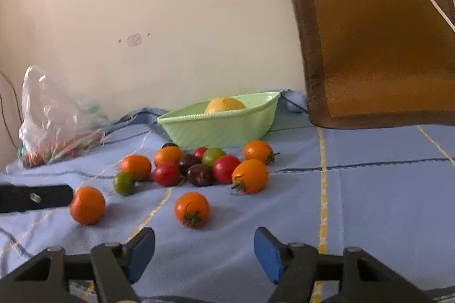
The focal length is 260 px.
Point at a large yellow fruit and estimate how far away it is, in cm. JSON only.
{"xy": [218, 104], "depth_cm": 34.9}
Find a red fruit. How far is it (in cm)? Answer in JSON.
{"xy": [224, 168], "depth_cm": 25.4}
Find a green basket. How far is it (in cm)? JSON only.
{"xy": [191, 128], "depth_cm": 36.3}
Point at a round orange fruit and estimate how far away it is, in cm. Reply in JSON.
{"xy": [87, 206], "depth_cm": 23.7}
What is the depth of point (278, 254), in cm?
9.0
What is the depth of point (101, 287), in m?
0.064
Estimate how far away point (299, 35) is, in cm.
40.2
